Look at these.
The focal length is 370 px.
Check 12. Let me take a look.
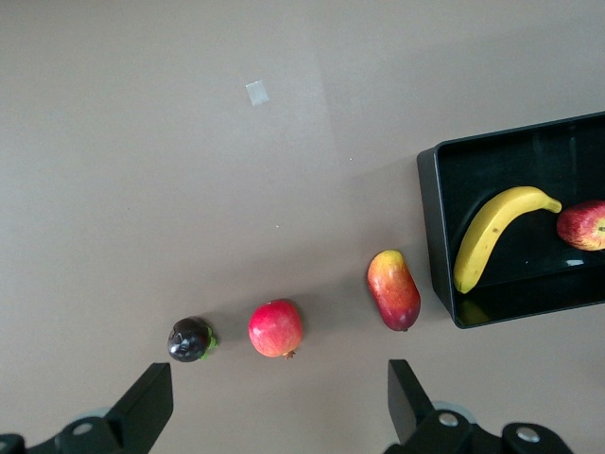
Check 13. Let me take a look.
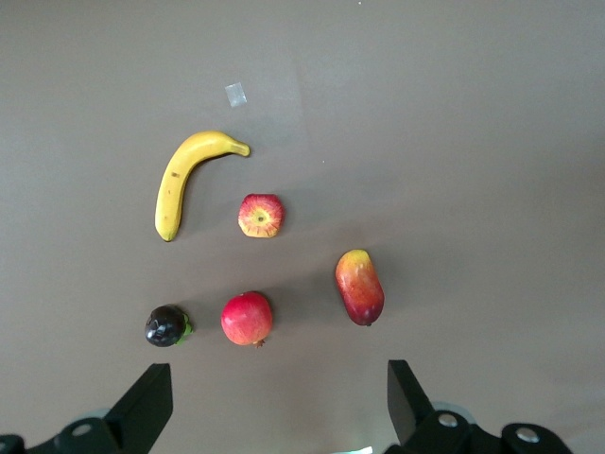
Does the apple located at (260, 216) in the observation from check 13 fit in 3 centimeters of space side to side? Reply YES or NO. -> NO
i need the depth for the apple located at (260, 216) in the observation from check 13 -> 51.3 centimeters
